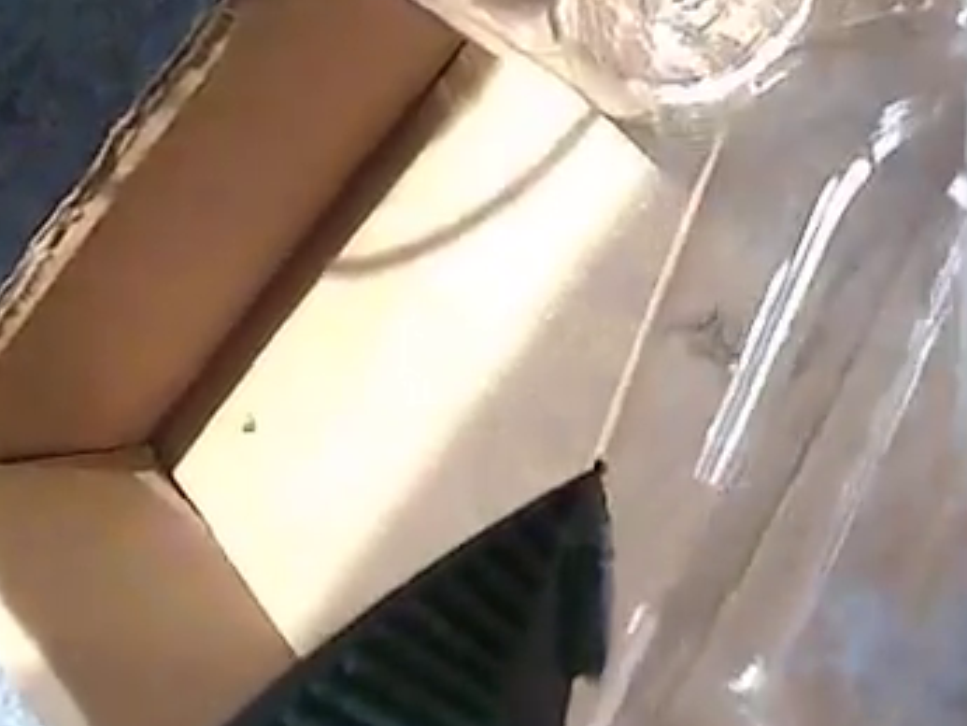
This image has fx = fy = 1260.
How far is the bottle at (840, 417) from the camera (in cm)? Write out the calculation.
True size ≈ 4.4 cm
Opposite edges: (638, 349), (953, 456)
Size in pixels = sqrt((953 - 638)^2 + (456 - 349)^2) = 333 px
Distance from the camera = focal length * true size / size in pixels = 1260 * 4.4 / 333 = 16.6 cm
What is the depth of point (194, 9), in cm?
20.2
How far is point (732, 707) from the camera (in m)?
0.165
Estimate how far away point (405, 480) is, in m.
0.183
